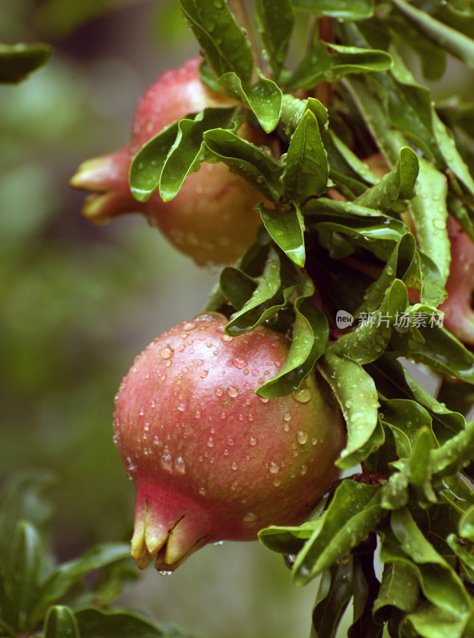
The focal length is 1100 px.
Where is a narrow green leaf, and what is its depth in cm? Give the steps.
Location: (300, 344)
Edge pixels: (281, 395), (313, 284)
Apparent size = sqrt((313 - 281)^2 + (395 - 284)^2) = 116 px
Actual size: about 4.0 cm
Depth = focal length * actual size / apparent size = 1100 * 4.0 / 116 = 37.9 cm
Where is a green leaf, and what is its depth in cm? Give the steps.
Location: (432, 217)
Edge pixels: (424, 159), (442, 282)
Apparent size = sqrt((442 - 424)^2 + (282 - 159)^2) = 124 px
Actual size: about 4.7 cm
Depth = focal length * actual size / apparent size = 1100 * 4.7 / 124 = 41.7 cm
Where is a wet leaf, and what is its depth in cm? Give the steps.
Location: (351, 401)
Edge pixels: (330, 348), (357, 462)
Apparent size = sqrt((357 - 330)^2 + (462 - 348)^2) = 117 px
Actual size: about 3.9 cm
Depth = focal length * actual size / apparent size = 1100 * 3.9 / 117 = 36.7 cm
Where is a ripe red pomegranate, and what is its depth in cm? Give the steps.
Location: (219, 439)
Edge pixels: (174, 569), (258, 327)
Apparent size = sqrt((258 - 174)^2 + (569 - 327)^2) = 256 px
Actual size: about 8.9 cm
Depth = focal length * actual size / apparent size = 1100 * 8.9 / 256 = 38.2 cm
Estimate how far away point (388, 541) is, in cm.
35.9
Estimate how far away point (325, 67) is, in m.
0.428
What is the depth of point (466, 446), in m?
0.345
